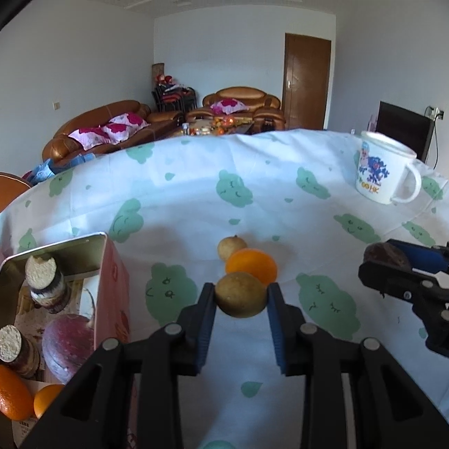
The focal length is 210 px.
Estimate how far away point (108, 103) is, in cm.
223.8
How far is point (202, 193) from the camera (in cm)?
27.1
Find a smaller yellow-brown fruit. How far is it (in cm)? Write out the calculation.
Location: (231, 246)
Opposite edges: (218, 255), (241, 238)
Span in the image = sqrt((241 - 218)^2 + (255 - 238)^2) = 29 px
True span: about 2.5 cm
Distance = focal length * true span / span in the image = 210 * 2.5 / 29 = 18.1 cm
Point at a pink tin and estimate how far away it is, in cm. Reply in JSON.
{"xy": [112, 276], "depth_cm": 13.2}
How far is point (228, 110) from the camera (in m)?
2.85
